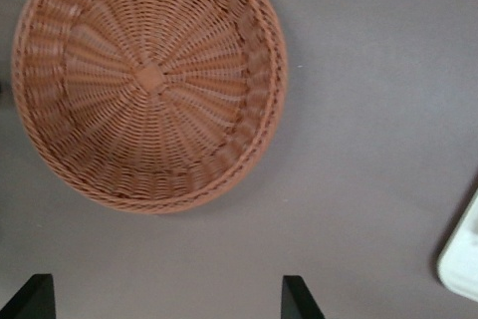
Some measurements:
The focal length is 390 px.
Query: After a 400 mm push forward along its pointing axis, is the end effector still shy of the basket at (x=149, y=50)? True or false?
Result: false
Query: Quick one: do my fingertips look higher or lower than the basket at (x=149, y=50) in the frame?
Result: lower
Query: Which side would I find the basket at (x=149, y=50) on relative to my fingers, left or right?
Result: left
